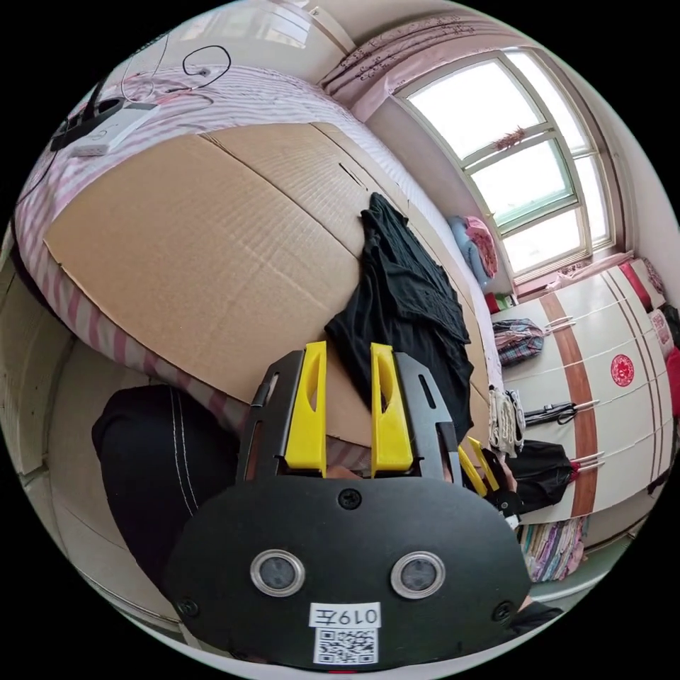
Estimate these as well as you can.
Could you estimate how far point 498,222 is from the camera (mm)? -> 2357 mm
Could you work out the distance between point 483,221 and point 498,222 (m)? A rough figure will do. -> 0.53 m
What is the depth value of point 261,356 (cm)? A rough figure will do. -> 23 cm
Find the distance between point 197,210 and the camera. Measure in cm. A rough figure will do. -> 20 cm
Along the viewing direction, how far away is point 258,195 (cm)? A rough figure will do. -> 28 cm
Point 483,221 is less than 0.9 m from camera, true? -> no
